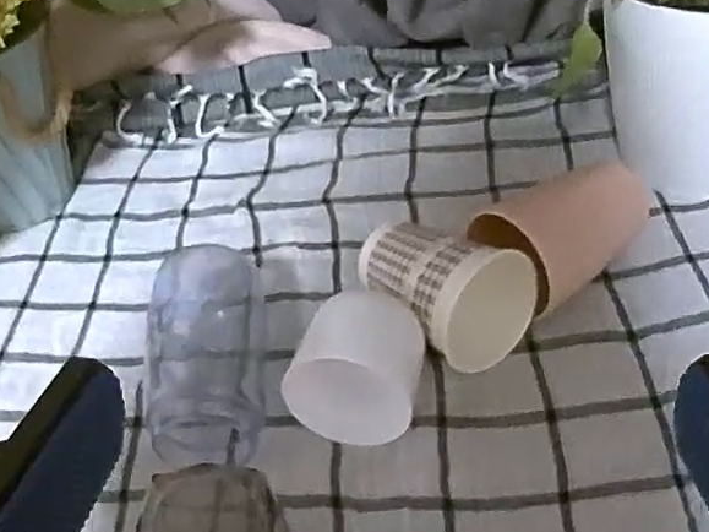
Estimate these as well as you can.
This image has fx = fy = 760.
100 mm: is the white cup near (349,385) wider than that? Return a boolean.
Answer: False
I want to know how far the white plant pot near (696,81) is from the white cup near (349,385). A rough figure will do.
Answer: 285 mm.
Estimate the distance between the camera and the white plant pot near (696,81). A rough figure will do.
Answer: 456 mm.
